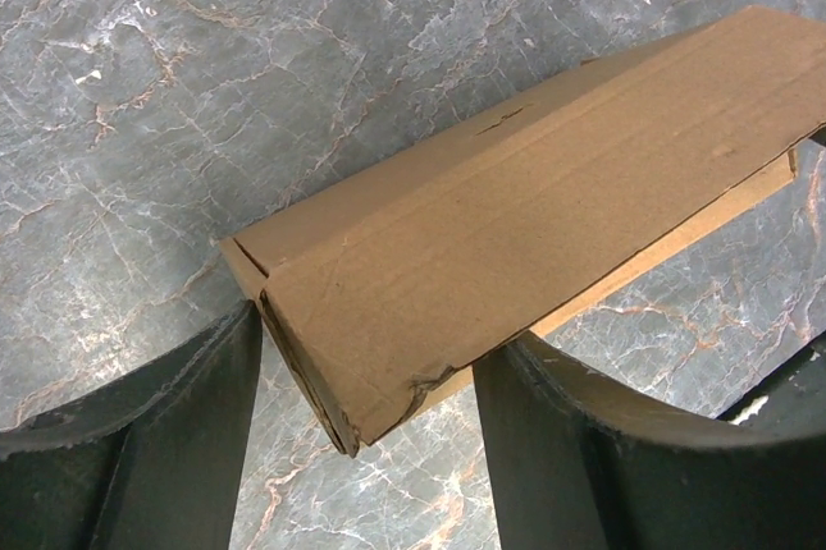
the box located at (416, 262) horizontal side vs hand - right
